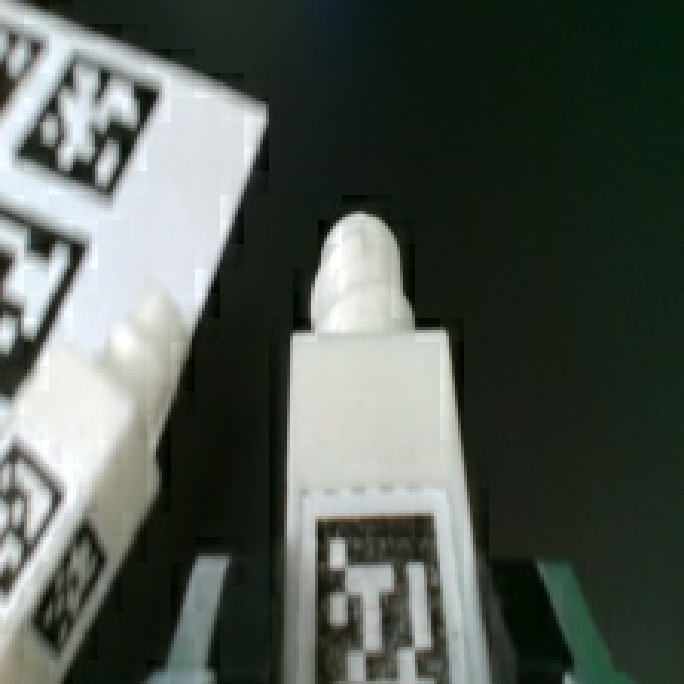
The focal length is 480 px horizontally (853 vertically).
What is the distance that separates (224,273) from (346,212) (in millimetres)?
55

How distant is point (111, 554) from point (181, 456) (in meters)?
0.03

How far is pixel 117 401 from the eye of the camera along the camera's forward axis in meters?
0.15

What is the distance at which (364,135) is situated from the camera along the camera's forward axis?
0.749ft

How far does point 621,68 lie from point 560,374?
130mm

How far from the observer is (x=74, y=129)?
0.696ft

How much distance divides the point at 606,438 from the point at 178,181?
0.18 m

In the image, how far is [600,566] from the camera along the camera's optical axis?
0.555 ft

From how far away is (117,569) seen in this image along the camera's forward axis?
0.505ft

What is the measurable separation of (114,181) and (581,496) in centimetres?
19.9

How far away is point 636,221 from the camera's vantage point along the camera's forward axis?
0.741ft

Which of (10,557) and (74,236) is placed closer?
(10,557)

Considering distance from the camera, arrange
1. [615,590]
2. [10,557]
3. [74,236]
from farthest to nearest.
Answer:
[74,236] → [615,590] → [10,557]

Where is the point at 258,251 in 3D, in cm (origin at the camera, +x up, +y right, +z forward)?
(2.0, -3.7, 20.0)

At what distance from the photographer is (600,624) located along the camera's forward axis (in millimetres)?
163

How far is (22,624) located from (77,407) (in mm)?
36

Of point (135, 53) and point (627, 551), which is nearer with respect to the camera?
point (627, 551)

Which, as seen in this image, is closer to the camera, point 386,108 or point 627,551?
point 627,551

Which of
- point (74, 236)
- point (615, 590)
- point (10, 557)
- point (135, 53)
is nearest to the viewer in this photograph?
point (10, 557)

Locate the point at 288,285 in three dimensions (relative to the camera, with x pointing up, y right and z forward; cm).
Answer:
(1.2, -2.4, 19.6)

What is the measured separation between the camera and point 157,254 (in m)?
0.20

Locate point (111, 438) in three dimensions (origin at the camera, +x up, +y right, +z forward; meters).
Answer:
(-0.017, -0.069, 0.142)

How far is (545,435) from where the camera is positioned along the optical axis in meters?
0.18
